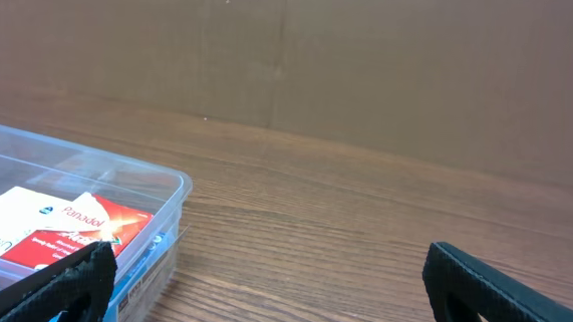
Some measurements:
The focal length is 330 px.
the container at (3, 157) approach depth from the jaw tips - 22.5cm
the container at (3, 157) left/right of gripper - left
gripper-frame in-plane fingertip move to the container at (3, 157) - left by 27.5cm, down by 8.5cm
